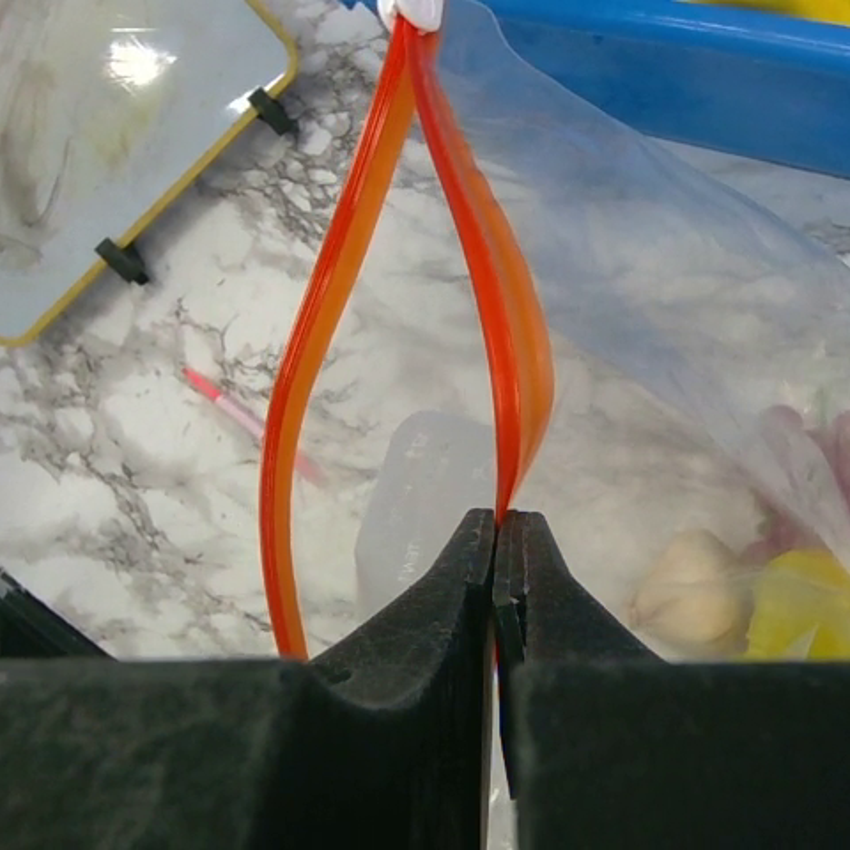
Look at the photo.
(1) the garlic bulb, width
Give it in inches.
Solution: 1.9
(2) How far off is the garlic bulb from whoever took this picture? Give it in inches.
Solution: 14.0
